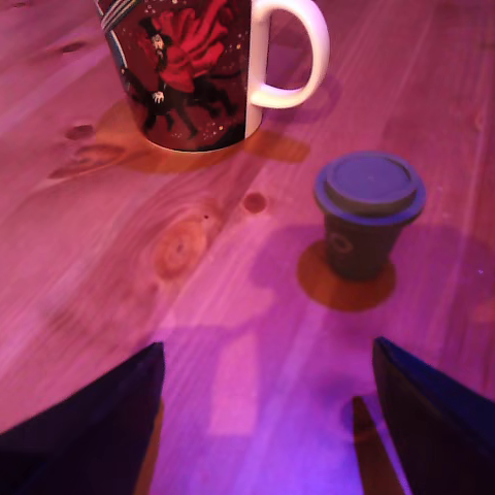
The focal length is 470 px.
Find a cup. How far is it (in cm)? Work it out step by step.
Position in the image: (190, 57)
Opposite edges: (121, 75), (324, 75)
Span in the image = 324 - 121 = 203 px
True span ≈ 9.3 cm
Depth = focal length * true span / span in the image = 470 * 9.3 / 203 = 21.5 cm
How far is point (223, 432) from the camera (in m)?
0.14
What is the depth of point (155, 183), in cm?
22.6
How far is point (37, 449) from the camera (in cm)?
8.0
